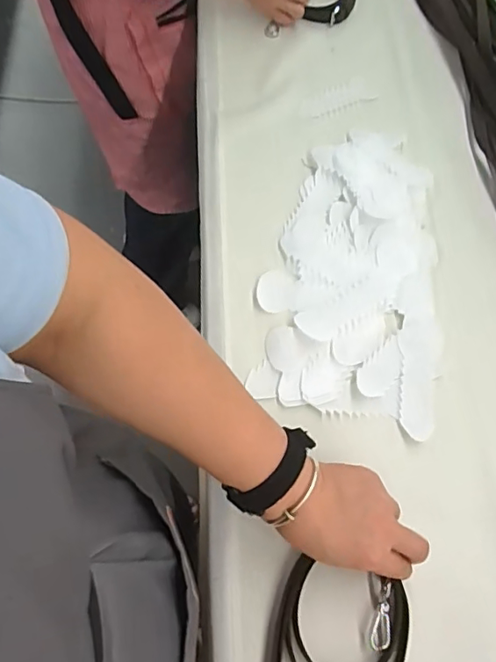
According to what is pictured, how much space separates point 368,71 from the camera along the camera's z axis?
2.216ft

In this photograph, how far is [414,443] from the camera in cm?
49.1

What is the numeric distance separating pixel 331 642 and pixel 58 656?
288 mm

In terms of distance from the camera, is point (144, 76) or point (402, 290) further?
point (144, 76)

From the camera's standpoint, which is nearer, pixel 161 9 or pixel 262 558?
pixel 262 558

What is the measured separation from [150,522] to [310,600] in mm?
162

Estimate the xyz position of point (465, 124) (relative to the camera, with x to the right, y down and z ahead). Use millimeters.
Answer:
(283, -266, 639)

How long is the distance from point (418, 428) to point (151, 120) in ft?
2.184

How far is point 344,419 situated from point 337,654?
0.196 metres

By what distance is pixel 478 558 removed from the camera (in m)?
0.479

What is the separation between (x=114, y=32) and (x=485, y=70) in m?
0.517

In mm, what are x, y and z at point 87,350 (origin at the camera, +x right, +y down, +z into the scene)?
(-89, 11, 304)

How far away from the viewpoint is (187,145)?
0.855 metres

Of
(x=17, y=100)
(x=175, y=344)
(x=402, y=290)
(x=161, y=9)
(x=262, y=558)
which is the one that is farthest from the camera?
(x=17, y=100)

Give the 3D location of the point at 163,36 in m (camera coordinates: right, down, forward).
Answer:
(-0.120, -0.435, 0.785)

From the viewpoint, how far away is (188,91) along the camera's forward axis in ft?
2.702

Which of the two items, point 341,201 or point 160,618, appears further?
point 341,201

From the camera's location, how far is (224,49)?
69.6 centimetres

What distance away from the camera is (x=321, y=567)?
430mm

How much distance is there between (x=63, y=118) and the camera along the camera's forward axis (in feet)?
5.710

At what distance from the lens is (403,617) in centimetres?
41.5

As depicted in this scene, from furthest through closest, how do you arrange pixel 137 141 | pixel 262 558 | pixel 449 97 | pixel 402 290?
pixel 137 141
pixel 449 97
pixel 402 290
pixel 262 558

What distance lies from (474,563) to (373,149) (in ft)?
1.559
